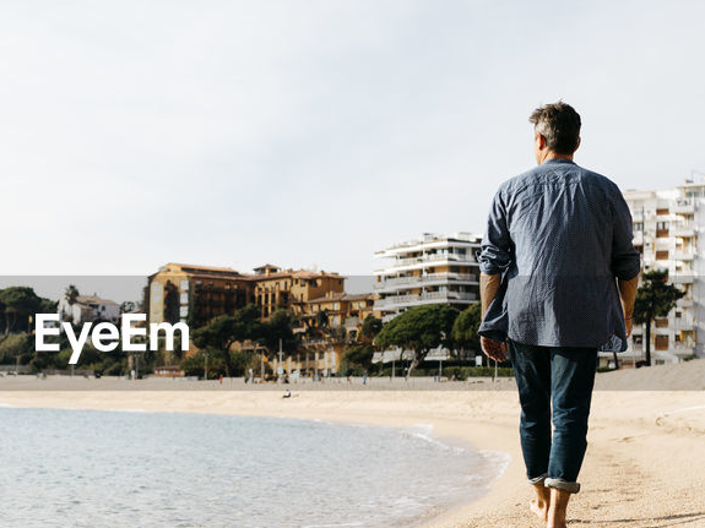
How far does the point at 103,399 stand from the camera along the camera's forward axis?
6769cm

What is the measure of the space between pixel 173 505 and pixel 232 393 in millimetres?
50096

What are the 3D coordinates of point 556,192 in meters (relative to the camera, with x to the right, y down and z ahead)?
(1.03, -0.35, 4.75)

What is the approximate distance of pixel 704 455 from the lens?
37.1 ft

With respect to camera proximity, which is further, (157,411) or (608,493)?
(157,411)

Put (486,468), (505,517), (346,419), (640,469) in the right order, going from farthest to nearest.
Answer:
(346,419)
(486,468)
(640,469)
(505,517)

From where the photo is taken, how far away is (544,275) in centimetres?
467

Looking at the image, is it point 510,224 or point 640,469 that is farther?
point 640,469

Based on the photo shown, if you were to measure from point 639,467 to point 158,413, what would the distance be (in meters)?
48.0

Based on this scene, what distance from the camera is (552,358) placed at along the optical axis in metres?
4.81

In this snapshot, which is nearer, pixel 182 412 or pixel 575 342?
pixel 575 342

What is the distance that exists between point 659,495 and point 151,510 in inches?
226

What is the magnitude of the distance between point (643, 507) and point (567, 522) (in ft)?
3.52

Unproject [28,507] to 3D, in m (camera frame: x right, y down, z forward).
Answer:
(-4.10, 3.10, 10.50)

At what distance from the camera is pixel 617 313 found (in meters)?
4.80

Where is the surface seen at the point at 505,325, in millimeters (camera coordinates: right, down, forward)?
(813, 345, 4896)

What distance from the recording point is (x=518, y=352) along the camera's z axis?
4.90 m

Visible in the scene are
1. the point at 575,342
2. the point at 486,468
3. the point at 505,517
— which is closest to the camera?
the point at 575,342

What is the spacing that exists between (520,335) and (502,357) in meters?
0.39

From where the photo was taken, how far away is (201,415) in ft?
171

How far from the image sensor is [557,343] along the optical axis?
15.1 ft

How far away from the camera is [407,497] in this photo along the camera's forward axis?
10896 mm

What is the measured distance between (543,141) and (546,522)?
2.22 m
